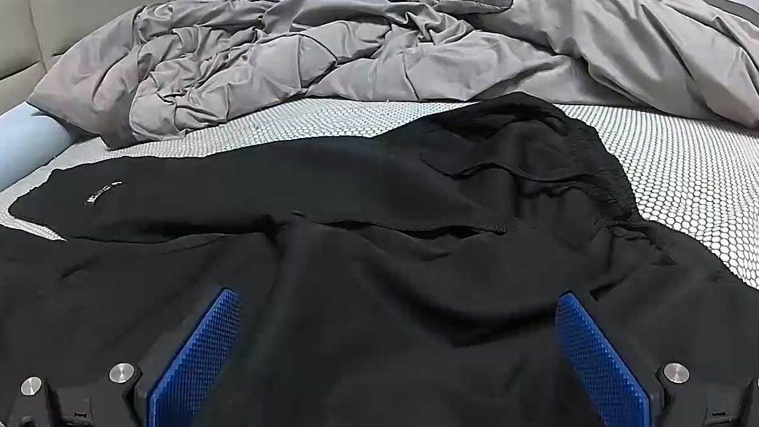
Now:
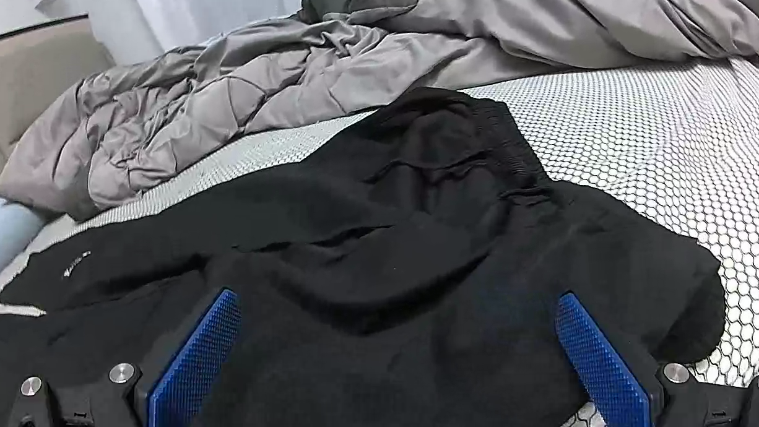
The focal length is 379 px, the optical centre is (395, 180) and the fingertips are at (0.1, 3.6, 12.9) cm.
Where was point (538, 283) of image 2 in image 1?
[665, 325]
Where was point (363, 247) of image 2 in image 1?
[469, 249]
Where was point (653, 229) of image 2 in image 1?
[746, 288]
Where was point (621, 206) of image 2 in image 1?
[714, 259]
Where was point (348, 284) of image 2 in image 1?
[454, 288]
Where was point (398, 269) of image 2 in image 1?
[511, 282]
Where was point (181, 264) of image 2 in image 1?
[241, 222]
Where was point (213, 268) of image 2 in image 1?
[295, 236]
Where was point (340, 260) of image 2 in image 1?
[442, 257]
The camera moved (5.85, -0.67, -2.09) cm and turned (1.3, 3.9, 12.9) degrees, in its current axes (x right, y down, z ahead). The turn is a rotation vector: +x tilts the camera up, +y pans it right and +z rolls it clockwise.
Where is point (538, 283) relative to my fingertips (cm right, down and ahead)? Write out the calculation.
Match in image 1: (665, 325)
Lens distortion: too large to triangulate
Depth ~ 14.9 cm
Right of the camera ~ 6.1 cm
Down from the camera ~ 4.4 cm
From the fingertips = (right, down, depth) - fingertips = (6.1, 4.4, 14.9) - (0.1, 3.6, 12.9) = (6.0, 0.8, 2.0) cm
Between the fingers? no
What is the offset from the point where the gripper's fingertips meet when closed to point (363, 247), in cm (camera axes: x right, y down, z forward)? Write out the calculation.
Match in image 1: (469, 249)
Lens distortion: small
Corrected for the turn = (469, 249) rotated by (-1.3, -3.9, -12.9) degrees = (457, 242)
Parallax in x = 457 - 363 = 94 px
Pixels from centre = 457 - 395 = 62 px
Depth = (focal length * move right - pixels from centre * move ahead) / parallax = (379 * 5.85 - 62 * (-2.09)) / 94 = (2217.15 - (-129.58)) / 94 = 2346.73 / 94 = 25.0 cm
Right of the camera = (x - centre x) * depth / focal length = (363 - 395) * 25.0 / 379 = -2.1 cm
Down from the camera = (y - centre y) * depth / focal length = (247 - 180) * 25.0 / 379 = 4.4 cm
From the fingertips = (right, down, depth) - fingertips = (-2.1, 4.4, 25.0) - (0.1, 3.6, 12.9) = (-2.2, 0.8, 12.1) cm
Between the fingers? no
